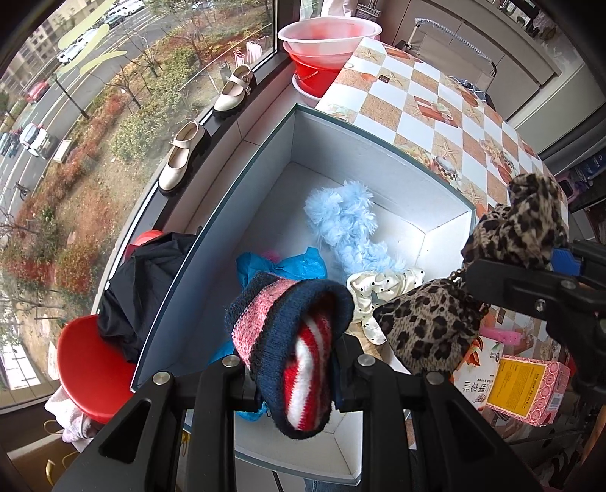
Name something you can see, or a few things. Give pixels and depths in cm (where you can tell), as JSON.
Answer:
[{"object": "pink carton", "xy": [527, 386]}, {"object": "striped knit sock", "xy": [292, 341], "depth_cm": 6.8}, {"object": "cream polka-dot scrunchie", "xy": [383, 291], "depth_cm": 20.1}, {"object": "red stool", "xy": [91, 363]}, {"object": "open grey box", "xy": [242, 182], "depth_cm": 17.1}]

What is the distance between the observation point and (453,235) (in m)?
0.201

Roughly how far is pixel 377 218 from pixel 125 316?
0.487 meters

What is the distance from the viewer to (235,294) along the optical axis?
24.0 cm

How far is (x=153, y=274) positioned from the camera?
392 millimetres

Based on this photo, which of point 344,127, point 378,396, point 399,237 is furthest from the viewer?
point 399,237

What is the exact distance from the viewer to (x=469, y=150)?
1.017ft

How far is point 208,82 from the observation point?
154.5 centimetres

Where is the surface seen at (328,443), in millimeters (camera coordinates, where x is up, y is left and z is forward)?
(-200, -34, 191)

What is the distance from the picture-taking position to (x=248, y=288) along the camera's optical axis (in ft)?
0.298

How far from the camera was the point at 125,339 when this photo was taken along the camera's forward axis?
0.382 meters

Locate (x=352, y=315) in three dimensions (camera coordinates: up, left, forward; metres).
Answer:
(-0.023, -0.023, 0.092)

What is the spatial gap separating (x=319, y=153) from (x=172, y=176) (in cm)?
54.5

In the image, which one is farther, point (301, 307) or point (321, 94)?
point (321, 94)

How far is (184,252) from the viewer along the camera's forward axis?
0.433 m

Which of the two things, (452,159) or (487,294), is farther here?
(452,159)

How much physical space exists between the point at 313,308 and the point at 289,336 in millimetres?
15

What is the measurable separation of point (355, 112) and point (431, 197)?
0.192 m
